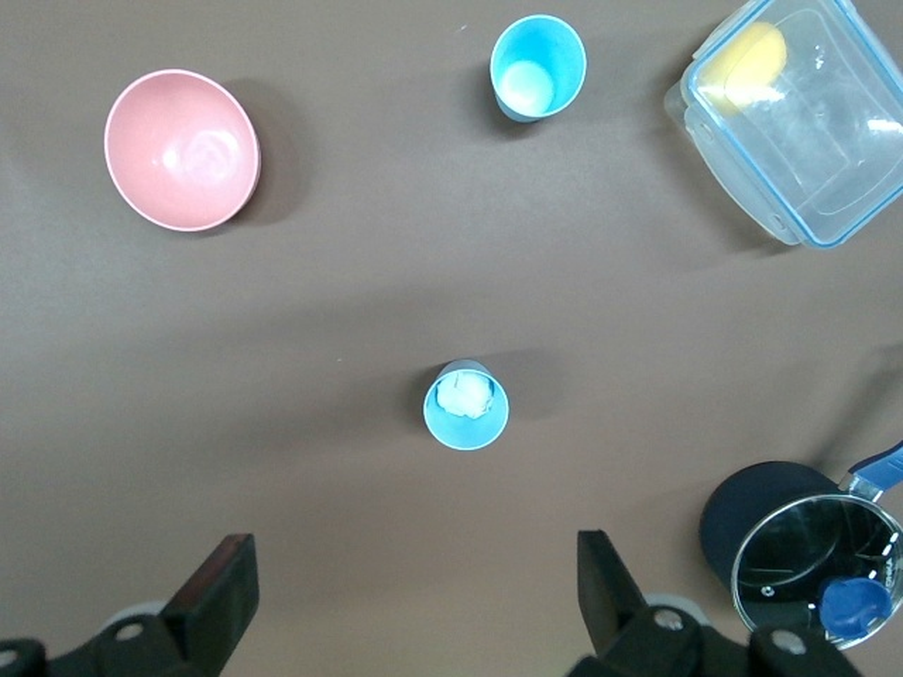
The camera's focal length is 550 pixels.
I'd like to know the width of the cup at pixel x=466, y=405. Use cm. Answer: 8.5 cm
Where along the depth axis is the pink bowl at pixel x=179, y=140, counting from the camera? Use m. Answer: 0.513 m
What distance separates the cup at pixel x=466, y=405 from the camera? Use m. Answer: 0.562 m
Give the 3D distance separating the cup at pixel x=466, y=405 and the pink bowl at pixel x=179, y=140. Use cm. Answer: 37.7 cm
